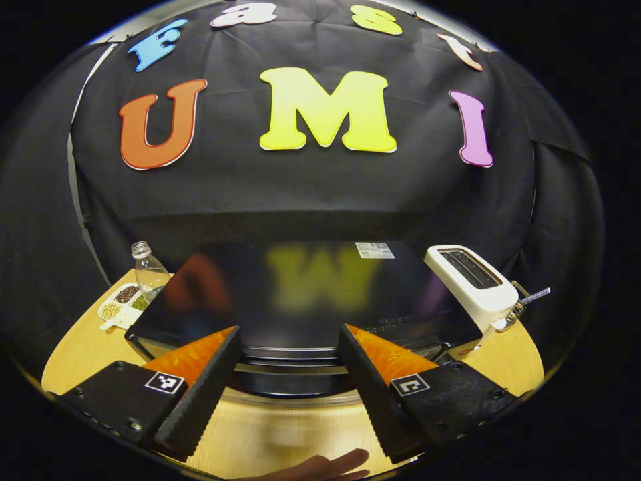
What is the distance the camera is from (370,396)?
75mm

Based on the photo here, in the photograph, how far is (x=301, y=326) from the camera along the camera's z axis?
0.482 feet

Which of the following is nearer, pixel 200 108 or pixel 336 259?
pixel 336 259

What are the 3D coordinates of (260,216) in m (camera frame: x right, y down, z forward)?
(-0.140, -0.066, 0.485)

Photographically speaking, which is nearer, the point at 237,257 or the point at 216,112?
the point at 237,257

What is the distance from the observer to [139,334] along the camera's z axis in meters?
0.108

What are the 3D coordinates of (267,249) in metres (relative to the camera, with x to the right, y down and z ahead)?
(-0.066, 0.013, 0.262)

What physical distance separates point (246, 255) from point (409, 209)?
0.441 meters

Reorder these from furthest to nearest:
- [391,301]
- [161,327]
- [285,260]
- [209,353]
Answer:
[285,260] → [391,301] → [161,327] → [209,353]

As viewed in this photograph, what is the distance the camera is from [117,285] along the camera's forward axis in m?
0.353

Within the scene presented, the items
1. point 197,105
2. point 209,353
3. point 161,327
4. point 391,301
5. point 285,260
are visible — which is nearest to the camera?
point 209,353

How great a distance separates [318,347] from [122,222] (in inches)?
26.43

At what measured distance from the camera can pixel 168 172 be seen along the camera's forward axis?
405 mm

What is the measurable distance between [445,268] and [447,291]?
128 mm

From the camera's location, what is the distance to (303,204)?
1.604 feet

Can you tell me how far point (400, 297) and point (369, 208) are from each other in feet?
1.190

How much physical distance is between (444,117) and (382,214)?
37.4 cm

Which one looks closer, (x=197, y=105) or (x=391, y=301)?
(x=391, y=301)

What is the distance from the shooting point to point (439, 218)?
0.534 m

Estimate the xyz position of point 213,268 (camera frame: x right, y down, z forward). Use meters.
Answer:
(-0.119, 0.035, 0.215)

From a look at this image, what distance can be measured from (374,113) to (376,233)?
1.140 feet

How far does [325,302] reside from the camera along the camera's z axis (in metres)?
0.174

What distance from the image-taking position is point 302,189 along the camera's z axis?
476 mm
